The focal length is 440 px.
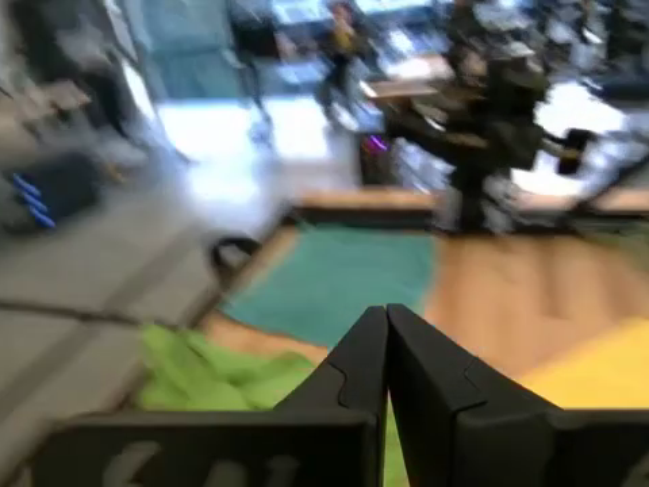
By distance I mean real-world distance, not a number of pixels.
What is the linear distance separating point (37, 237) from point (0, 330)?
1.181m

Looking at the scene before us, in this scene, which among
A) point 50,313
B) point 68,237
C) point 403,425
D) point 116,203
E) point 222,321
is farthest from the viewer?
point 116,203

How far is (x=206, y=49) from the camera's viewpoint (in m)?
4.479

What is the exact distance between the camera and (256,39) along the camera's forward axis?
4.152 m

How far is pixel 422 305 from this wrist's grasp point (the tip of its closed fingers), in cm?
51.8

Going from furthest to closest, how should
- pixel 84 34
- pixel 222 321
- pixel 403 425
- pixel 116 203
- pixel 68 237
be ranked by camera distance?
pixel 84 34, pixel 116 203, pixel 68 237, pixel 222 321, pixel 403 425

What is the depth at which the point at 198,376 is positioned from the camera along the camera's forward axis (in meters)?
0.492

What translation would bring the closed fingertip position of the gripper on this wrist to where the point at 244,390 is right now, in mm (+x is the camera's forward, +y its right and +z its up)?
(375, -103, -141)

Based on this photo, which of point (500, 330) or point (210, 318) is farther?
point (210, 318)

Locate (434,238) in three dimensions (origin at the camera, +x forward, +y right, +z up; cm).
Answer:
(76.3, 19.4, 0.8)

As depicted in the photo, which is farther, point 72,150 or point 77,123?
point 77,123

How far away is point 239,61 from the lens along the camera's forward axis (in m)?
4.324

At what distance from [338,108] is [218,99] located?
53.78 inches

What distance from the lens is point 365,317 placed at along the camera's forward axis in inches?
3.80

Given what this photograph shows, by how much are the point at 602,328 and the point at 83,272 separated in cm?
274.9

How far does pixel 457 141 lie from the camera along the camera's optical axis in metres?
0.572

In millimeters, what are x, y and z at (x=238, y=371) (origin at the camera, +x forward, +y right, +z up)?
(491, -95, -143)

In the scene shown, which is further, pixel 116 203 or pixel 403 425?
pixel 116 203

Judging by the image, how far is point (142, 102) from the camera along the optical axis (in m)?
4.580

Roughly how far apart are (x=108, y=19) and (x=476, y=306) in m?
4.781

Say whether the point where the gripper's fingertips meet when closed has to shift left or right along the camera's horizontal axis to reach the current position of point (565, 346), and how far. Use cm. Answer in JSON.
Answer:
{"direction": "right", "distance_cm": 27.1}

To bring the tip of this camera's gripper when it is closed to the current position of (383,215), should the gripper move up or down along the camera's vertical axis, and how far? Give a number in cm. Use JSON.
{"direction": "up", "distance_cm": 7.3}

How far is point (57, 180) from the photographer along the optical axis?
3.248 meters

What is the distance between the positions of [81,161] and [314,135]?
2023 mm

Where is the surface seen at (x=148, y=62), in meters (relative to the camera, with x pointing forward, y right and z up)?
(4.595, -1.818, 1.864)

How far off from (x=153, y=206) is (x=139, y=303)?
4.460ft

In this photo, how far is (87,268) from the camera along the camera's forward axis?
2673mm
